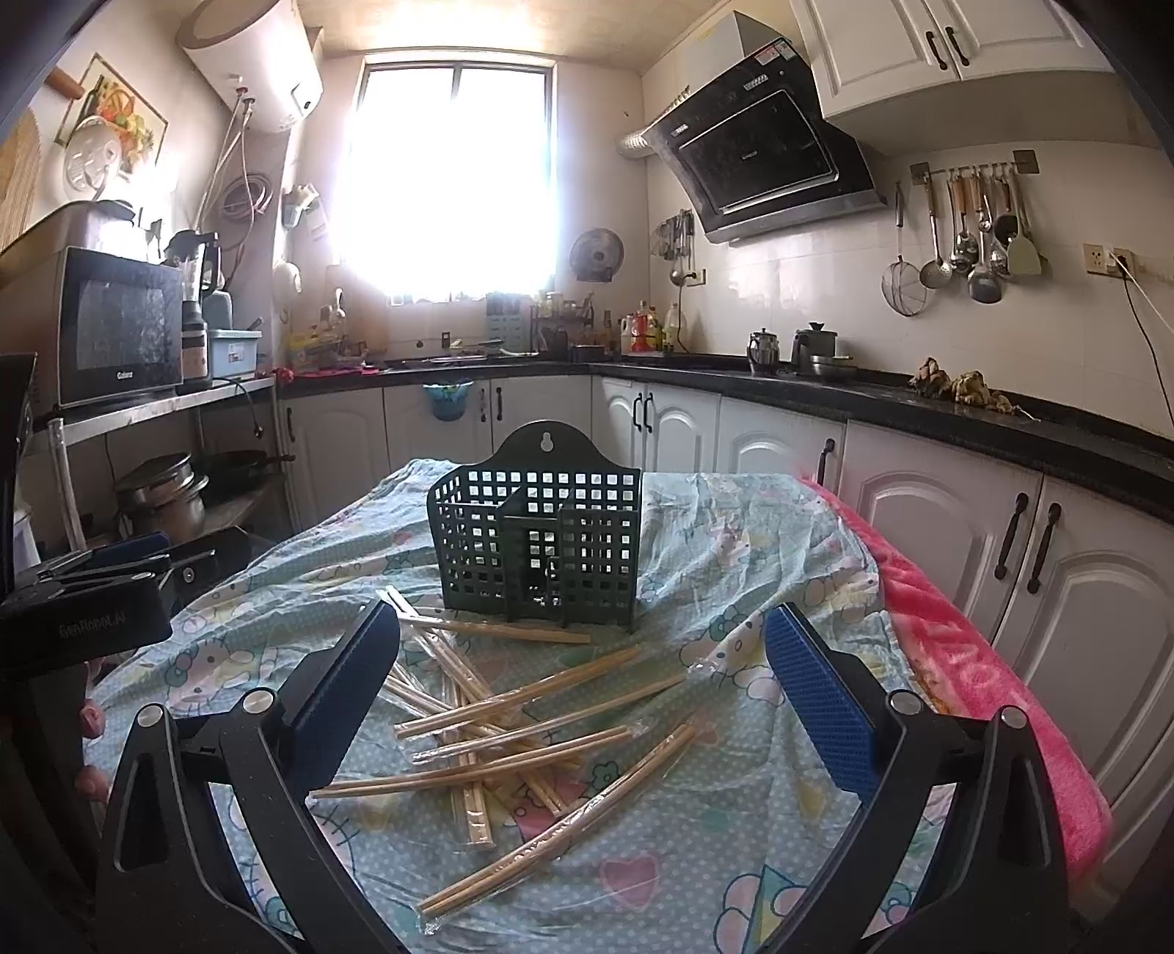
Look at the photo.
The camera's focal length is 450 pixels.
**Where along the depth axis is the pink fabric, counting from the camera? Roughly is fine.**
approximately 28 cm

**I need to know which of the cartoon cloth and the basket @ 536,531 is farther from the camera.**
the basket

**Is the breadth of the basket @ 536,531 smaller than 8 cm?**
no

